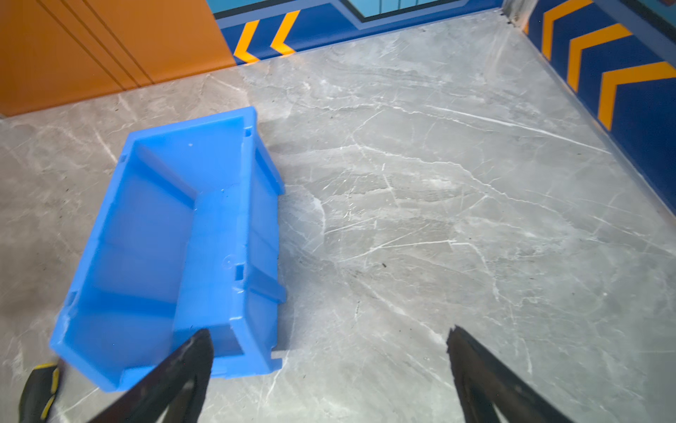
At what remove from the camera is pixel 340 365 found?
0.790ft

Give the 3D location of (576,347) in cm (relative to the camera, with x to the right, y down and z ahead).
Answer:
(22.9, 12.4, 21.9)

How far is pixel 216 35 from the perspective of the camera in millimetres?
484

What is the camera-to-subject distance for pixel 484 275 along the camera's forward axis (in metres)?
0.26

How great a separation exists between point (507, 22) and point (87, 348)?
0.72 m

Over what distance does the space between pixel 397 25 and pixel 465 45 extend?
15.3 centimetres

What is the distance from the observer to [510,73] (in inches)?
14.92

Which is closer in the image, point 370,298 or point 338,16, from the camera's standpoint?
point 370,298

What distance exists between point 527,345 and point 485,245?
0.310 ft

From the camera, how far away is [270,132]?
401 millimetres

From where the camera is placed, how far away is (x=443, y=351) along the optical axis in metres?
0.23

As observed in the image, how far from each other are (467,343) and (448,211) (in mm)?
238

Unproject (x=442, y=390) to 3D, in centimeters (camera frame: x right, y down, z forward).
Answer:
(10.4, 16.2, 22.0)

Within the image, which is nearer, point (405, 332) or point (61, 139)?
point (405, 332)

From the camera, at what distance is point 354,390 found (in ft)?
0.76

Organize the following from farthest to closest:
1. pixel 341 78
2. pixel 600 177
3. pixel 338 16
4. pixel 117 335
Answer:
pixel 338 16 > pixel 341 78 > pixel 600 177 > pixel 117 335

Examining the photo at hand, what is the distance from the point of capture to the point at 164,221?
0.29m

